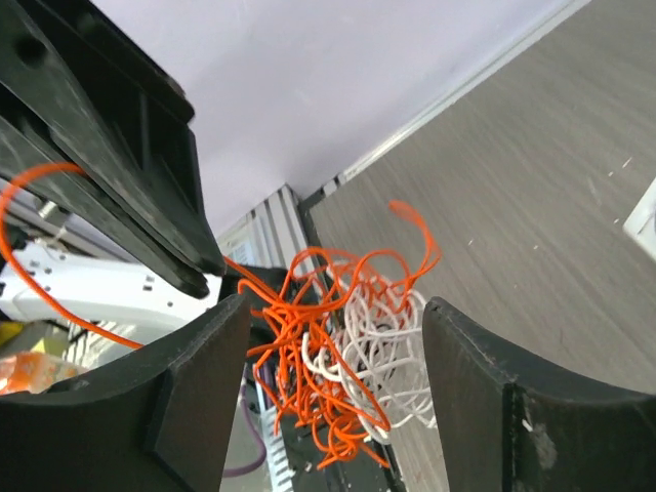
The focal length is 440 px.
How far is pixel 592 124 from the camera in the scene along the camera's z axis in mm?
465

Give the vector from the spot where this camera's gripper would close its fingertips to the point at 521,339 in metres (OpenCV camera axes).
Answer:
(0.174, 0.066, 0.247)

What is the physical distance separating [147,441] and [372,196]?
0.56 metres

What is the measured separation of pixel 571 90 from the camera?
50.6 centimetres

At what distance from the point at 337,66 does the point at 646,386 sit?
0.53 m

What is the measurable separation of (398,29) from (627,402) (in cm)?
66.9

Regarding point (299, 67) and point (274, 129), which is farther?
point (274, 129)

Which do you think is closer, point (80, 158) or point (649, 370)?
point (80, 158)

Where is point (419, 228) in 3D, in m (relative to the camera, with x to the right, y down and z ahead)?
(0.112, -0.022, 0.535)

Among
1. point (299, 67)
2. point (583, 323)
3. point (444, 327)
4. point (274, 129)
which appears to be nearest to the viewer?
point (444, 327)

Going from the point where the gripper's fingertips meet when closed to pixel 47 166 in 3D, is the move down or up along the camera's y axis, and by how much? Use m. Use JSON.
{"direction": "up", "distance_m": 0.043}

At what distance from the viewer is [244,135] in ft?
2.21

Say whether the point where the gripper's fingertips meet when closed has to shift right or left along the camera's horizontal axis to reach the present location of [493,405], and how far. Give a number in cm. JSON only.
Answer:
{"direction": "right", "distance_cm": 2.9}

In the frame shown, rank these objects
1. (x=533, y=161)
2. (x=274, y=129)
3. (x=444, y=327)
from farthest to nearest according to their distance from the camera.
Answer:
(x=274, y=129), (x=533, y=161), (x=444, y=327)

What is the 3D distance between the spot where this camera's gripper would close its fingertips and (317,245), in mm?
492

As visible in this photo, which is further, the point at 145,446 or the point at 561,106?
the point at 561,106

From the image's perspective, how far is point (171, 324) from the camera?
0.43 meters

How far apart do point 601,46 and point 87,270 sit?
61.5cm

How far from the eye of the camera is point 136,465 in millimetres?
70

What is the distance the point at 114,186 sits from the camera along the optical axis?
0.13 metres

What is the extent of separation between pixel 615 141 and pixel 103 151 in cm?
47.9

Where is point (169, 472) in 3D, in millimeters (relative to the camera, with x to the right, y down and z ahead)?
(-30, 42, 83)

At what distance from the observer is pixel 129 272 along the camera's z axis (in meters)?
0.43

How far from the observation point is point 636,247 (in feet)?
1.24

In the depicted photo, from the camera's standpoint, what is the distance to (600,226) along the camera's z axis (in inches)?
15.99

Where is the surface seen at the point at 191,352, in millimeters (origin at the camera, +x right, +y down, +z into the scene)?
(-29, 23, 95)

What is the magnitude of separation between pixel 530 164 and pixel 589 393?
0.47 metres
